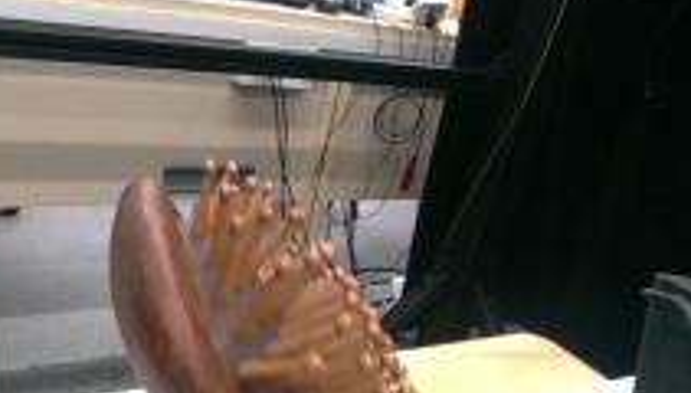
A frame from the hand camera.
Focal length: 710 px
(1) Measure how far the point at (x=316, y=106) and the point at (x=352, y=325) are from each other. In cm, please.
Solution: 146 cm
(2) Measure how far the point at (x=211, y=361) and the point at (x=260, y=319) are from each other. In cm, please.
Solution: 1 cm
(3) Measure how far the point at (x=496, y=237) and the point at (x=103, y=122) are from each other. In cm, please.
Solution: 79 cm
